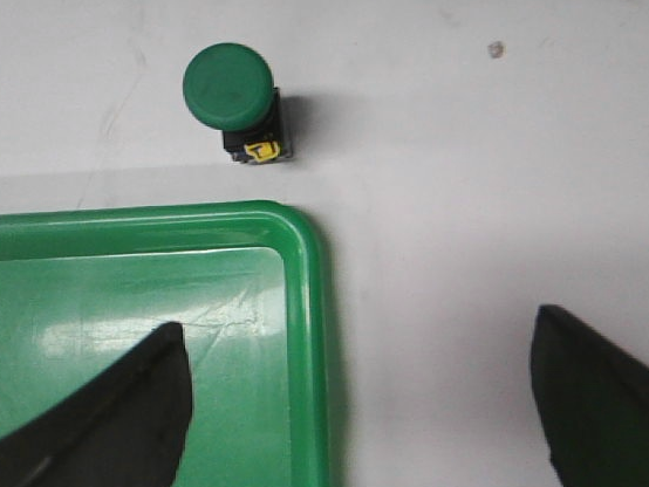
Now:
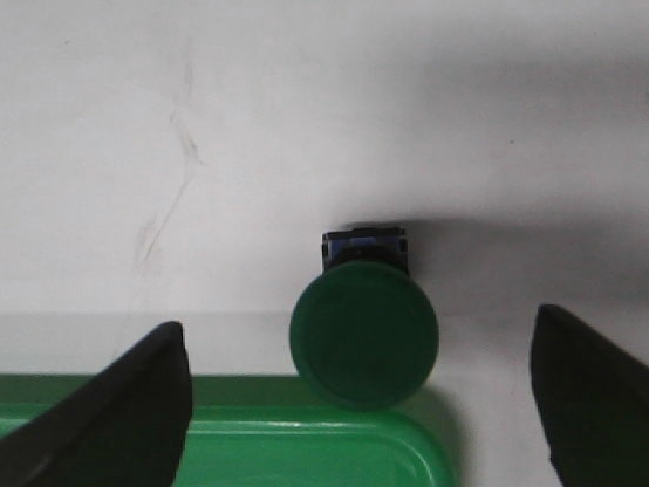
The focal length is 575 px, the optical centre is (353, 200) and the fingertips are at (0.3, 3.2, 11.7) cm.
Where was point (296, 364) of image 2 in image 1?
[186, 99]
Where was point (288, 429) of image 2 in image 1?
[195, 216]
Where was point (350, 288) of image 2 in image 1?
[218, 53]
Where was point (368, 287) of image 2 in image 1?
[229, 52]
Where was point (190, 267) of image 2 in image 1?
[138, 137]
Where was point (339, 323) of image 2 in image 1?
[211, 73]
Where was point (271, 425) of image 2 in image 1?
[181, 217]
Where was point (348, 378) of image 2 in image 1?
[217, 104]
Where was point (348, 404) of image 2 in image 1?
[219, 119]
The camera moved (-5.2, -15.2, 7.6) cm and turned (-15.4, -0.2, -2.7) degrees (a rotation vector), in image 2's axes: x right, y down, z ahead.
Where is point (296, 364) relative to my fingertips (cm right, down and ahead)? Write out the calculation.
In image 1: (186, 99)
Lens distortion: small
Without the rotation = (186, 99) rotated by (15.4, 0.2, 2.7) degrees = (182, -81)
Shift in y = -81 - 364 = -445 px
Pixels from centre = -81 - 200 = -281 px
Depth = (focal length * move down - pixels from centre * move ahead) / shift = (575 * (-15.2) - (-281) * 7.6) / (-445) = (-8740 - (-2135.6)) / (-445) = -6604.4 / (-445) = 14.8 cm
Right of the camera = (x - centre x) * depth / focal length = (296 - 353) * 14.8 / 575 = -1.5 cm
Down from the camera = (y - centre y) * depth / focal length = (364 - 200) * 14.8 / 575 = 4.2 cm
Offset = (right, down, depth) - fingertips = (-1.5, 4.2, 14.8) - (0.3, 3.2, 11.7) = (-1.8, 1.0, 3.1) cm
Would the fingertips close on that exact spot? no
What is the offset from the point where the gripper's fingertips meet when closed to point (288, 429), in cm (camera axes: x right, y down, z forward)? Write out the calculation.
In image 1: (195, 216)
Lens distortion: small
Without the rotation = (195, 216) rotated by (15.4, 0.2, 2.7) degrees = (195, 51)
Shift in y = 51 - 429 = -378 px
Pixels from centre = 51 - 200 = -149 px
Depth = (focal length * move down - pixels from centre * move ahead) / shift = (575 * (-15.2) - (-149) * 7.6) / (-378) = (-8740 - (-1132.4)) / (-378) = -7607.6 / (-378) = 20.1 cm
Right of the camera = (x - centre x) * depth / focal length = (288 - 353) * 20.1 / 575 = -2.3 cm
Down from the camera = (y - centre y) * depth / focal length = (429 - 200) * 20.1 / 575 = 8.0 cm
Offset = (right, down, depth) - fingertips = (-2.3, 8.0, 20.1) - (0.3, 3.2, 11.7) = (-2.6, 4.8, 8.4) cm
Would the fingertips close on that exact spot? no
